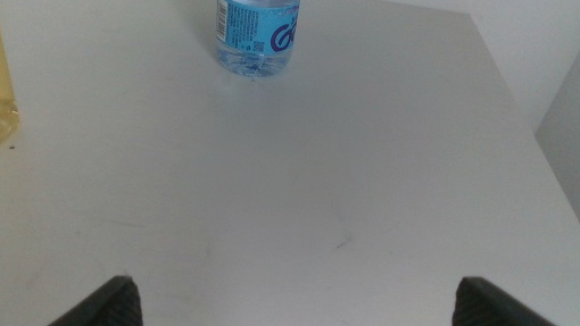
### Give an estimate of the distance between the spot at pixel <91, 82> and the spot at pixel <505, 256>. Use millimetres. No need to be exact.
318

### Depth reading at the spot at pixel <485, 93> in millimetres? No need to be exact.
477

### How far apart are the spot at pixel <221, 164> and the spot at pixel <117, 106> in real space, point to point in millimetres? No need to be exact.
99

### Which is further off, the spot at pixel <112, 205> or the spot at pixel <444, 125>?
spot at pixel <444, 125>

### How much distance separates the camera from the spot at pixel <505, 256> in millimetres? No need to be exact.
314

